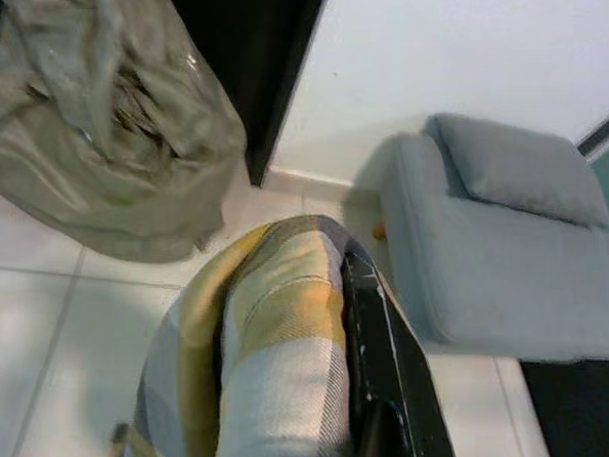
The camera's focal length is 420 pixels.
Question: Can the camera see the olive-green bag right now? (yes/no)
Answer: Yes

